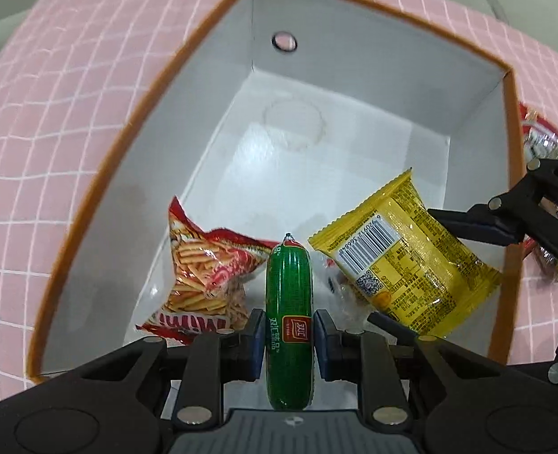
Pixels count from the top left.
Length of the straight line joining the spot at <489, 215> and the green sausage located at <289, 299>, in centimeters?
Somewhere around 10.4 centimeters.

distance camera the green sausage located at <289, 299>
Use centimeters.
It's roughly 14.5 centimeters from the lens.

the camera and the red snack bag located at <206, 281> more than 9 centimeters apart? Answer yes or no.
Yes.

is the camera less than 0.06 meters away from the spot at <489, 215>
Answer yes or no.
No.

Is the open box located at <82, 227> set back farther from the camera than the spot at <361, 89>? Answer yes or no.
No.

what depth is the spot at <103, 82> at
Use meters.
Roughly 0.285 meters from the viewpoint.

